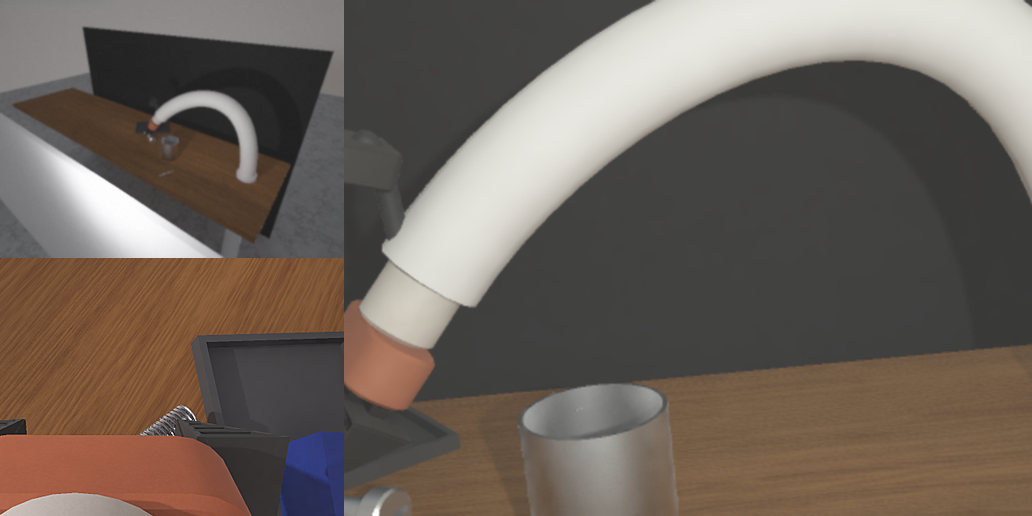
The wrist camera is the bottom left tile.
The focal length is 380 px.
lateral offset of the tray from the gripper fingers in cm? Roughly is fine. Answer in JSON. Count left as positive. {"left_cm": -14}
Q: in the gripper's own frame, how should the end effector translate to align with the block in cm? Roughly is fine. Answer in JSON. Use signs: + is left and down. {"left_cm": -13, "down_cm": 5}
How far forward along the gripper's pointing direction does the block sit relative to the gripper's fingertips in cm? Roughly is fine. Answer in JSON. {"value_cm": 4}
